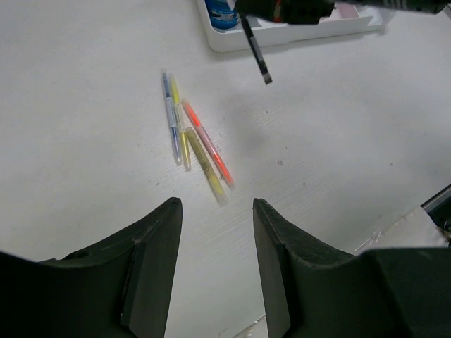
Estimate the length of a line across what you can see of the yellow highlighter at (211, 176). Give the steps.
Real size ≈ 11.9 cm
Opposite edges: (188, 127), (224, 204)
Size in the image = √((224 - 188)² + (204 - 127)²) = 85 px
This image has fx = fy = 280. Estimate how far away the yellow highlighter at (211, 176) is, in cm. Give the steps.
Distance = focal length · real size / size in the image = 280 · 11.9 / 85 = 39.2 cm
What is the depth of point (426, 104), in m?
0.46
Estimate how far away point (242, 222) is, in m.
0.37
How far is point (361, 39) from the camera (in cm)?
48.6
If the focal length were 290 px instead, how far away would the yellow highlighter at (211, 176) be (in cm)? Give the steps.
Distance = focal length · real size / size in the image = 290 · 11.9 / 85 = 40.6 cm
